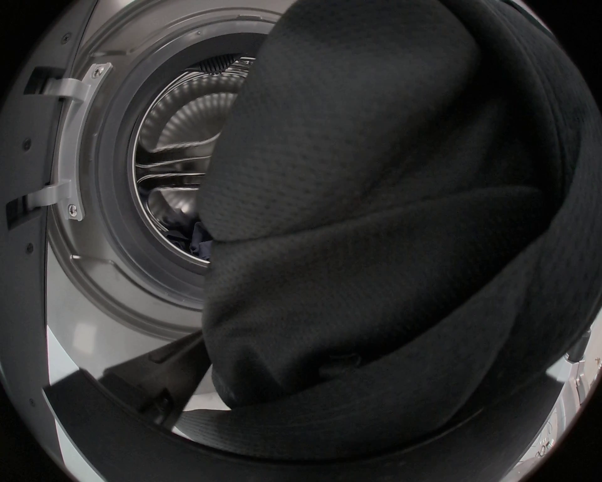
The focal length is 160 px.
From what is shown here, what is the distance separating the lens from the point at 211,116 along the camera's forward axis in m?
0.290

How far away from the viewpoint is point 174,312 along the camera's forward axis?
147mm

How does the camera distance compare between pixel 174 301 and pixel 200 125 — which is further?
pixel 200 125

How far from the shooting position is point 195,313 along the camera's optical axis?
163 millimetres

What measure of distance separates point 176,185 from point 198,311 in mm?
318

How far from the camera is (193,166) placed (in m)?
0.315

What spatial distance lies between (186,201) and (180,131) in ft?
0.555

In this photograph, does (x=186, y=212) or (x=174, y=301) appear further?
(x=186, y=212)

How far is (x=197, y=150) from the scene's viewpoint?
300 millimetres

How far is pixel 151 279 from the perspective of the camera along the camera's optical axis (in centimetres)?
12.1

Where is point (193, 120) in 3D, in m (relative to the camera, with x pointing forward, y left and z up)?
(0.275, 0.242, 0.272)

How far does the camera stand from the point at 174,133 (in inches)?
10.47

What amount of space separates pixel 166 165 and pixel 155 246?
0.260 meters

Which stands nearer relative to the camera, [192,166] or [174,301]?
[174,301]

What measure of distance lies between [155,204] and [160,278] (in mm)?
312

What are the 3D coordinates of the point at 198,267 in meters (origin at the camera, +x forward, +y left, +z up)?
(0.200, 0.141, -0.037)

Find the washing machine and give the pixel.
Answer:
[81, 301]

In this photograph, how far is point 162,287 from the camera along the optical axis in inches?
5.12
